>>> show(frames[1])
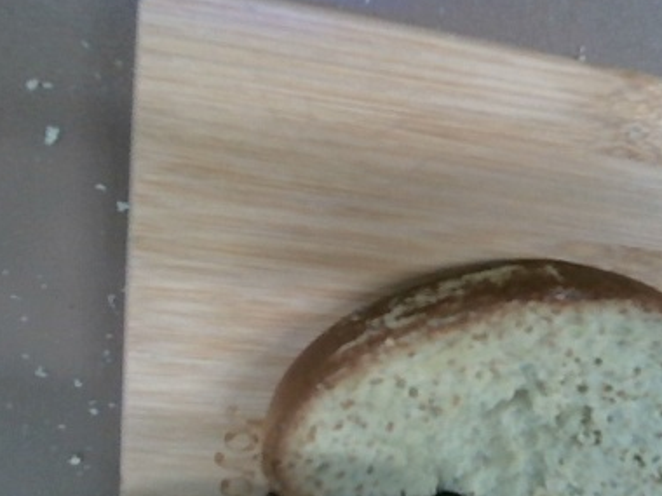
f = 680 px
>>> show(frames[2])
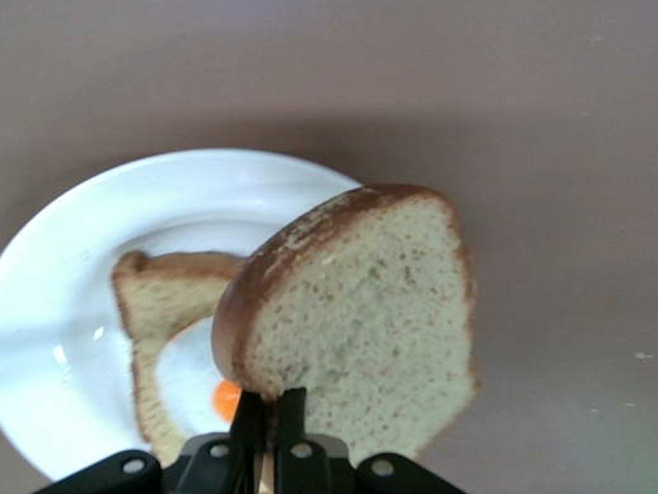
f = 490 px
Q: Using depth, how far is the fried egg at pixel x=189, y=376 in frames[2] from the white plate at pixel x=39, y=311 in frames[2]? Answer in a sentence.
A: I get 7.7 cm.
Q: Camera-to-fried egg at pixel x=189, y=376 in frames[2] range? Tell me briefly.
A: Maybe 24.4 cm.
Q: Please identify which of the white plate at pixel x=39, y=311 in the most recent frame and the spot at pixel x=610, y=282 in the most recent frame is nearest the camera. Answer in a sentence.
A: The white plate at pixel x=39, y=311 in the most recent frame is closest.
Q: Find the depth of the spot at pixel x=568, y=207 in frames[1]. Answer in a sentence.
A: I'd say 14.1 cm.
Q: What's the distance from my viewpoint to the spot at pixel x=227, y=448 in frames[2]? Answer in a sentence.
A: I'd estimate 11.8 cm.
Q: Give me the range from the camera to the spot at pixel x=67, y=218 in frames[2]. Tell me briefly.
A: Depth: 20.1 cm.
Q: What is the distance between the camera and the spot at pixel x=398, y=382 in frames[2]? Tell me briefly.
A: 18.3 cm from the camera.
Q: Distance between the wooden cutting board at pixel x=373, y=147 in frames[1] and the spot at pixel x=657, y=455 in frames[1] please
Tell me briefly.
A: Around 9.4 cm, point to point.
